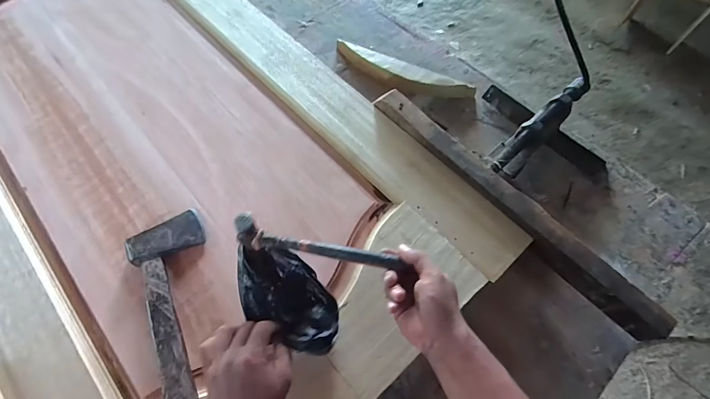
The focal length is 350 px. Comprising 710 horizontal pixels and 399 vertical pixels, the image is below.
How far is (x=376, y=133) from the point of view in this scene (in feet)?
2.300

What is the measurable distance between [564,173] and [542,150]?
6.8 centimetres

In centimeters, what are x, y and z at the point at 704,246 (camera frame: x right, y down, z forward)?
(150.9, 20.3, 152.9)

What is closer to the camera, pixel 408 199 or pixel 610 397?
pixel 408 199

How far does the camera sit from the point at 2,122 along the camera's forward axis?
2.456 ft

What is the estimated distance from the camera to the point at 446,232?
60.9cm

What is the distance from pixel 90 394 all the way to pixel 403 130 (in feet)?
2.166

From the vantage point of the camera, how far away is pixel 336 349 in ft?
1.712

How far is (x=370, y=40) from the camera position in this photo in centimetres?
96.0

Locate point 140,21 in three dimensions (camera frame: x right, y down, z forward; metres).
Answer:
(-0.528, -0.439, 0.871)

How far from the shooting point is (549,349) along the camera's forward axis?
60.5 centimetres

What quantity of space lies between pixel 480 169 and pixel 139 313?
0.622 metres

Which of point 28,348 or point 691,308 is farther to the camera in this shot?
point 691,308

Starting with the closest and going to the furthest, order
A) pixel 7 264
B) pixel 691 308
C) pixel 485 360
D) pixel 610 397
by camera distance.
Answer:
pixel 485 360
pixel 7 264
pixel 610 397
pixel 691 308

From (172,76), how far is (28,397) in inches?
24.82

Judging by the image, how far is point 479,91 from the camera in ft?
2.818

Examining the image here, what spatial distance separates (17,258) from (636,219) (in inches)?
45.40

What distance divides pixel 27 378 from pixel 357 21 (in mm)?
1020

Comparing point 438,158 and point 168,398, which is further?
point 438,158

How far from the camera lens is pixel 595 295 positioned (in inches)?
22.55

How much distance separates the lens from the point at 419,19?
7.712 ft

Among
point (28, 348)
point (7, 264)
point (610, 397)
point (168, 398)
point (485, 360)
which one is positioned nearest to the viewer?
point (485, 360)

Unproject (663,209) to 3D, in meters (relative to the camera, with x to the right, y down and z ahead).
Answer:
(0.627, 0.020, 0.720)
